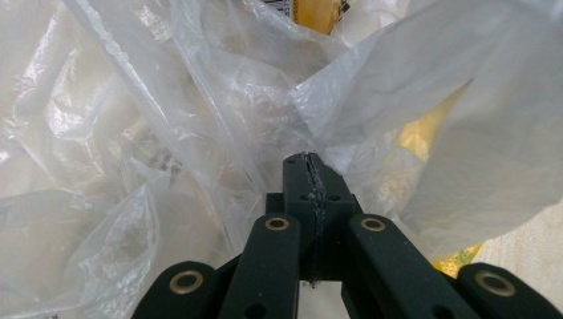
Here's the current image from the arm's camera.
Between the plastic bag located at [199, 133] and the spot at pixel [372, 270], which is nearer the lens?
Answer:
spot at pixel [372, 270]
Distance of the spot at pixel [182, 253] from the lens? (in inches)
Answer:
5.0
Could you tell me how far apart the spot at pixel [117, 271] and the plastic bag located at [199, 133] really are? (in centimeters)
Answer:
6.8
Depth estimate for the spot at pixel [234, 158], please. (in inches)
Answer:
5.5
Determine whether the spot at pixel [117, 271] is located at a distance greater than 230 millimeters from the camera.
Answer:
No
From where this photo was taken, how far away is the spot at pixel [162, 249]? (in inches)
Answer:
4.8
